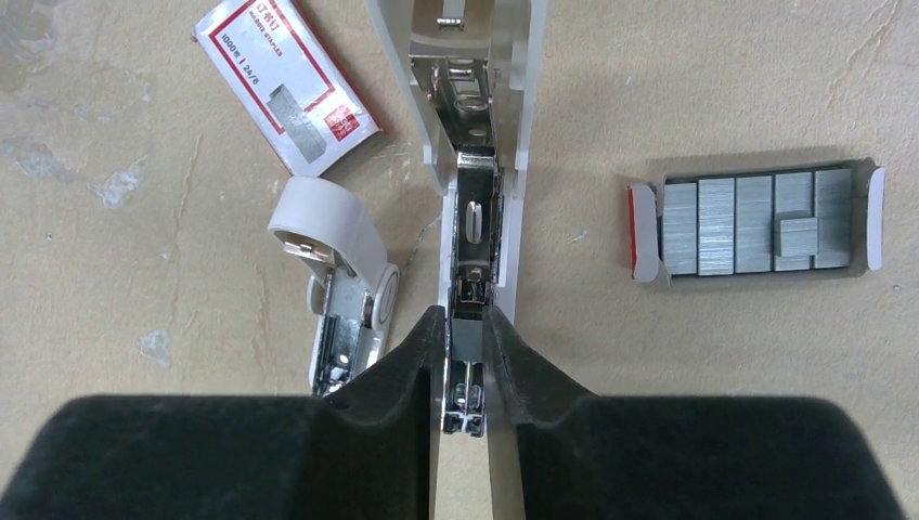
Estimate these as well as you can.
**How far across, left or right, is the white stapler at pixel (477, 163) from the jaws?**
4 mm right

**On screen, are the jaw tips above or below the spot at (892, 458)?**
above

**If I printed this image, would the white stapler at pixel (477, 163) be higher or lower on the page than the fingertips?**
higher

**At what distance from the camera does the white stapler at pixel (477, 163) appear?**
132 mm

